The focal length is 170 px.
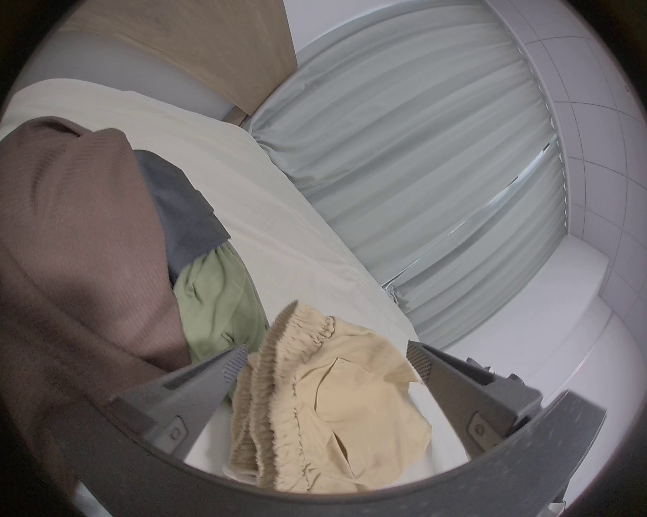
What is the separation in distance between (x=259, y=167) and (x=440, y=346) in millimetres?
2309

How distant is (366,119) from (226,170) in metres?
0.88

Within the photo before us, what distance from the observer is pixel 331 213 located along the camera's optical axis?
1.08 meters

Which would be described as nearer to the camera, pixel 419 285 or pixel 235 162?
pixel 235 162

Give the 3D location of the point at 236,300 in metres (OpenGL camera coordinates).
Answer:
(-0.075, -0.035, -0.138)

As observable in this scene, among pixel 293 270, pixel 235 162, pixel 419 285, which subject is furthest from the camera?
pixel 419 285

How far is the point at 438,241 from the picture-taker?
1139 mm

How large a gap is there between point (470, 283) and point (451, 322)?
1.539ft

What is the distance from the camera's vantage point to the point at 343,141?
873 millimetres

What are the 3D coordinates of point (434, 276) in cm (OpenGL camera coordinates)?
(89.1, -14.0, -125.6)

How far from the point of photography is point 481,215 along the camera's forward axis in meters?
1.03

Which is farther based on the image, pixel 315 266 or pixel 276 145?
pixel 276 145

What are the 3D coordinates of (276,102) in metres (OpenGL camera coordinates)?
(-0.255, 0.852, -0.733)

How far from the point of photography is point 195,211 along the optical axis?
139mm

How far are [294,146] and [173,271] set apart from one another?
100.7 centimetres

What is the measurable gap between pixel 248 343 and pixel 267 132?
1.07m

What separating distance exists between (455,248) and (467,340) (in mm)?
1269

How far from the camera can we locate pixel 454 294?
1.37 m

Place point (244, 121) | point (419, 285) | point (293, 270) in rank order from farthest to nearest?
1. point (419, 285)
2. point (244, 121)
3. point (293, 270)

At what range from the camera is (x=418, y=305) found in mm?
1422

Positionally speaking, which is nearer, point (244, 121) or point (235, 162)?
point (235, 162)

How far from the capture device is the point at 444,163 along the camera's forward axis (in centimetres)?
89.3

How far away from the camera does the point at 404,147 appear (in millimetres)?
883
